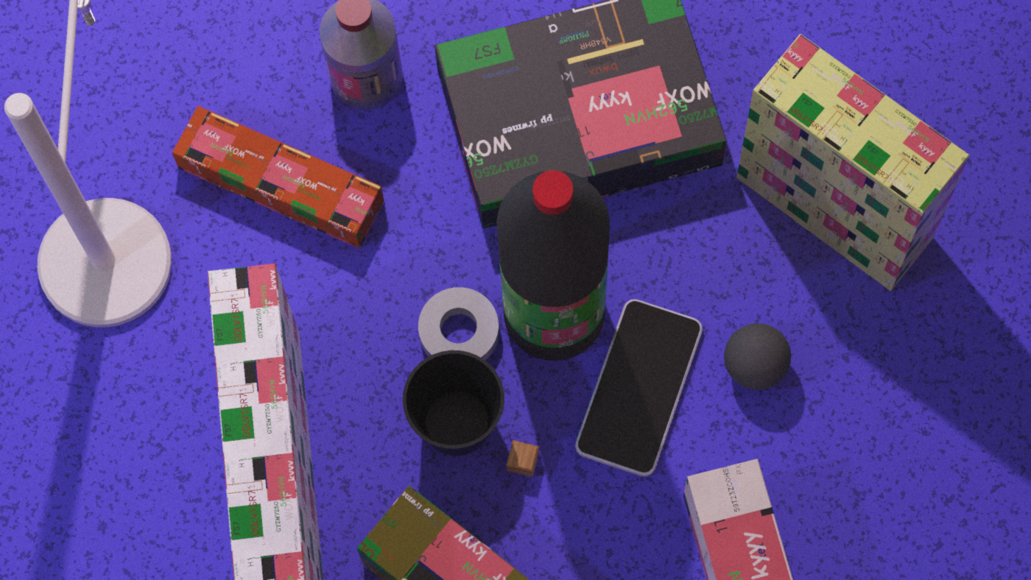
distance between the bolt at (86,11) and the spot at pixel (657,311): 0.5 meters
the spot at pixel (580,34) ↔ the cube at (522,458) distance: 0.4 meters
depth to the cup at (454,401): 2.1 meters
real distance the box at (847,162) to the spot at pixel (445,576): 0.5 meters
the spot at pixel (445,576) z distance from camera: 2.0 meters
